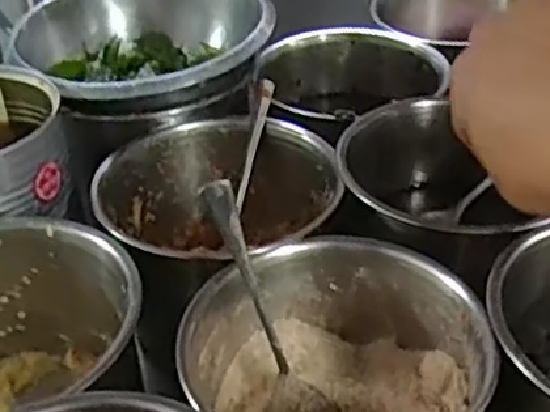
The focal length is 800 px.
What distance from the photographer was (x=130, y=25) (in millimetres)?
500

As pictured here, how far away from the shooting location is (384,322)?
0.365 metres

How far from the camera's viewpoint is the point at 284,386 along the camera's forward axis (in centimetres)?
32.8

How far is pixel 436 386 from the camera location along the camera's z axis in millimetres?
325

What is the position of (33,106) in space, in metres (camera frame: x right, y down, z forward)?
(-0.123, -0.051, 0.414)

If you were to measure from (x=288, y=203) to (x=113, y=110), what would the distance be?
0.112 meters

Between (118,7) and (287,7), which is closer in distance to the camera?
(118,7)

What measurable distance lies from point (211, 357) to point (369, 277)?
0.079m

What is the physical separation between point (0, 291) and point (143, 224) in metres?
0.087

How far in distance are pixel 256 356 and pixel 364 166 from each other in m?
0.116

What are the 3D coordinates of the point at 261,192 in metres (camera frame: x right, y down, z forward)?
(-0.008, -0.007, 0.452)

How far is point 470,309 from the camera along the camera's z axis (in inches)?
12.33

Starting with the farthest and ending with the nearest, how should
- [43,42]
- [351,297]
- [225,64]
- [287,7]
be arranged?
[287,7], [43,42], [225,64], [351,297]

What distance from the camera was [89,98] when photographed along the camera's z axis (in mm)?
404

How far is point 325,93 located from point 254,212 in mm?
118

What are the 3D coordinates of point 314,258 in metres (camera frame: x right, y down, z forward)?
(0.018, 0.023, 0.353)

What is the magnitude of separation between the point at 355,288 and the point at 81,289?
133mm

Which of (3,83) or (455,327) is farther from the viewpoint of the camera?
(3,83)

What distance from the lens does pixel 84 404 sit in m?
0.273

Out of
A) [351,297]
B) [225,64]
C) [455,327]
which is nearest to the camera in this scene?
[455,327]

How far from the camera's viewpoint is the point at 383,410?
1.062 feet

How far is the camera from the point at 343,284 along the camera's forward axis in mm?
360

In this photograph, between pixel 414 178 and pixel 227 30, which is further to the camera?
pixel 227 30
